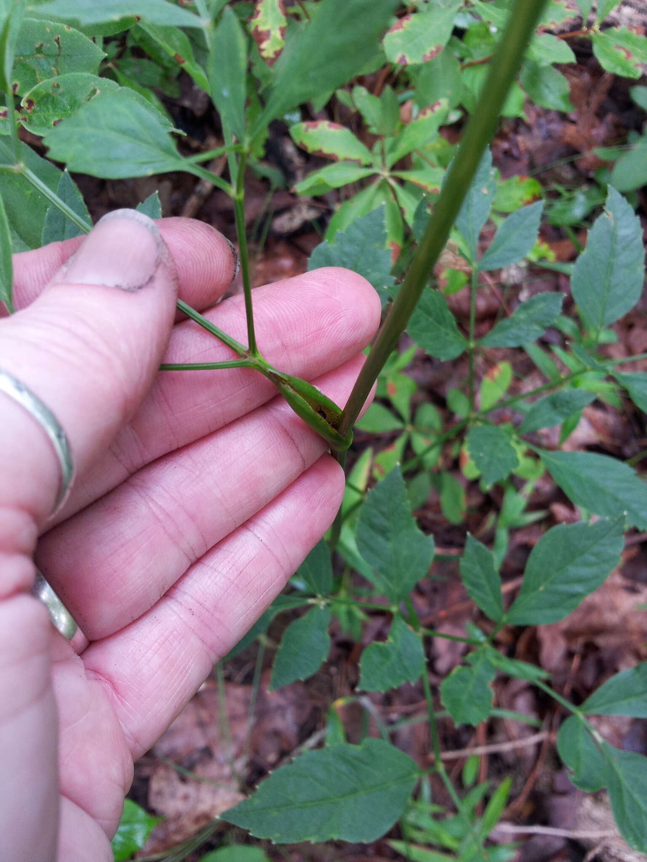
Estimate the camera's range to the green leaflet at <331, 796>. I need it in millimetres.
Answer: 179 millimetres.
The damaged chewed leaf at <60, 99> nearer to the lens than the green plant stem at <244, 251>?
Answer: Nope.
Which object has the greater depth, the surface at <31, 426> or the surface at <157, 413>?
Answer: The surface at <157, 413>.
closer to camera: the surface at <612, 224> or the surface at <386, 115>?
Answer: The surface at <612, 224>.
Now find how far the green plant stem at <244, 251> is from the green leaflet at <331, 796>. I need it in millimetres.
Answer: 142 millimetres.
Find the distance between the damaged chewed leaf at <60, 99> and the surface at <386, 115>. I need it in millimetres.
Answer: 130 millimetres.
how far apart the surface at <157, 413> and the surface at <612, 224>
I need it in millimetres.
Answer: 133 millimetres.
